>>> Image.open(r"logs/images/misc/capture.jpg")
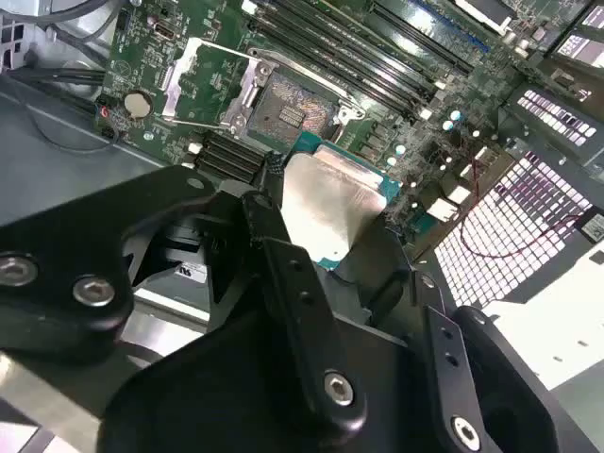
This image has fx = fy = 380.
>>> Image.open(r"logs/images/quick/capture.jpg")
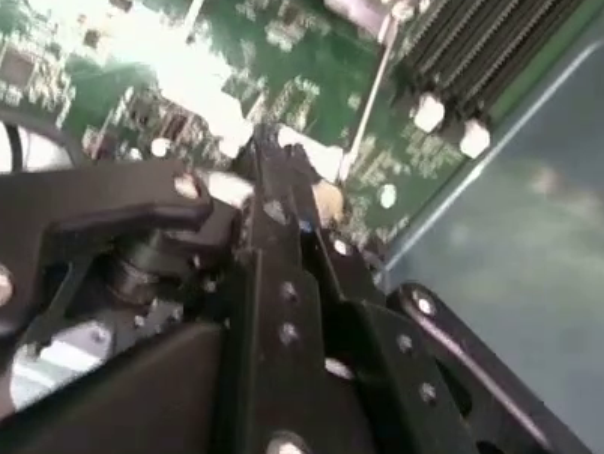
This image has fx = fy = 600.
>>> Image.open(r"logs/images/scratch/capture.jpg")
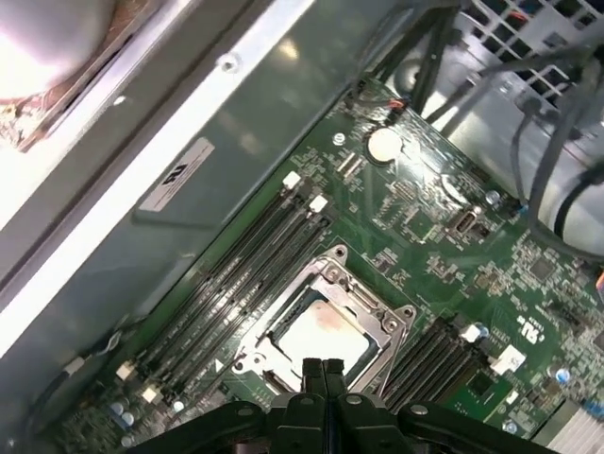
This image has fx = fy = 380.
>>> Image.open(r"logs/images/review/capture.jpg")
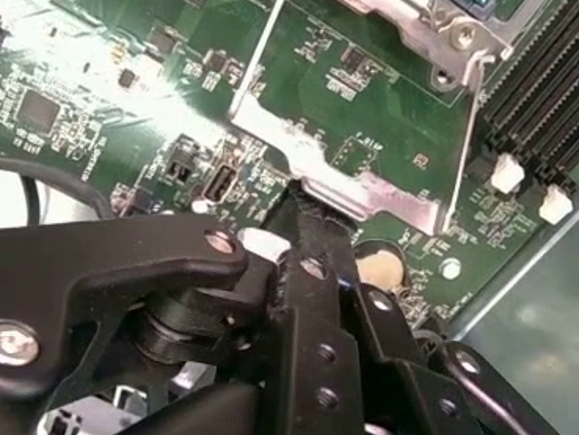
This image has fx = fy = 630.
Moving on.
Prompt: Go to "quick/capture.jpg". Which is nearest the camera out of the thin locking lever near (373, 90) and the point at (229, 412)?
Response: the point at (229, 412)

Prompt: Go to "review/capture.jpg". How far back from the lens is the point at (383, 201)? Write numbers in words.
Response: two hundred eight millimetres

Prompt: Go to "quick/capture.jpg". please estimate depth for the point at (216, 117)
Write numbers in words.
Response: two hundred sixteen millimetres

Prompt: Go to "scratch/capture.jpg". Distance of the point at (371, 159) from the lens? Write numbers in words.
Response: two hundred thirty-one millimetres

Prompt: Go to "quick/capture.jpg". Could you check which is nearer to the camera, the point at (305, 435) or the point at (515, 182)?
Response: the point at (305, 435)

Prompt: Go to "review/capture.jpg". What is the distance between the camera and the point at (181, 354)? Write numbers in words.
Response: one hundred ten millimetres

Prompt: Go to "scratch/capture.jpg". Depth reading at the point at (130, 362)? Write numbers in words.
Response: two hundred eighteen millimetres

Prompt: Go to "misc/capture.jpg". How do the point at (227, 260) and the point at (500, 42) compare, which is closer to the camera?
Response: the point at (227, 260)

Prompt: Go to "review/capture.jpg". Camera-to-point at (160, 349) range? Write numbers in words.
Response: one hundred nine millimetres

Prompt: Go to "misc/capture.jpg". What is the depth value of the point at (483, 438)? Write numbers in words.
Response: sixty-six millimetres

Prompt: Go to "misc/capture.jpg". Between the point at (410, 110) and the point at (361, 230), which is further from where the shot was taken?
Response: the point at (410, 110)

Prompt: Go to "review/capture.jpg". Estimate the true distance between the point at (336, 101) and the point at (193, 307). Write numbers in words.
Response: one hundred two millimetres

